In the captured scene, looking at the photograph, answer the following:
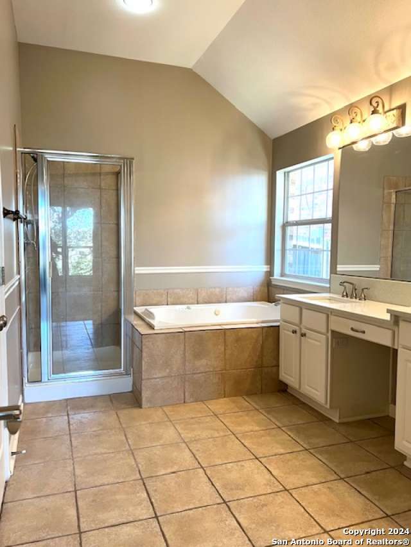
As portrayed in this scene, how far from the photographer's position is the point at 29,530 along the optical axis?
182 cm

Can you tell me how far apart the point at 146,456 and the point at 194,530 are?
706mm

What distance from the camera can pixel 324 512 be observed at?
1944 mm

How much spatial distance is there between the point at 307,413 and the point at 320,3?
2653 millimetres

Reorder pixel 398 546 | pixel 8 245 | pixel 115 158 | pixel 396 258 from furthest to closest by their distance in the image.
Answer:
pixel 115 158, pixel 396 258, pixel 8 245, pixel 398 546

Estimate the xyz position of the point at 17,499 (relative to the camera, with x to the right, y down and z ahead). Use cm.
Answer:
(-88, 107, 204)

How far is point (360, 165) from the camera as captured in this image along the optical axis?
3176 millimetres

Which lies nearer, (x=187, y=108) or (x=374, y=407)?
(x=374, y=407)

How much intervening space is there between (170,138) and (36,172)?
1.22 meters

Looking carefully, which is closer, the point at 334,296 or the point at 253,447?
the point at 253,447

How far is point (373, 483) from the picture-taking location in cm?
218

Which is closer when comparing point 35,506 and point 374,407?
point 35,506

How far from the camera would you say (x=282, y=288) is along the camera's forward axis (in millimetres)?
4180

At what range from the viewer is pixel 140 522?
6.15ft

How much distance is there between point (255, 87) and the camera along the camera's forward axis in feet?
12.1

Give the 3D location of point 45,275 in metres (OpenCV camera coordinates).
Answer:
(-1.29, 0.02, 3.51)

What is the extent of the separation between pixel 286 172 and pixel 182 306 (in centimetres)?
166

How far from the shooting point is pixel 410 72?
2639 mm

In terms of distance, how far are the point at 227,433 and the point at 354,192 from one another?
1.96 meters

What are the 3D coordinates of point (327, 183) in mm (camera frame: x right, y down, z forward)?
(1042, -771, 3691)

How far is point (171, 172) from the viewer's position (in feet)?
13.0

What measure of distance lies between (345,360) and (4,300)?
6.91 ft

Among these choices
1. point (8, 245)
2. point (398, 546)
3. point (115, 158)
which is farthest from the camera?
point (115, 158)
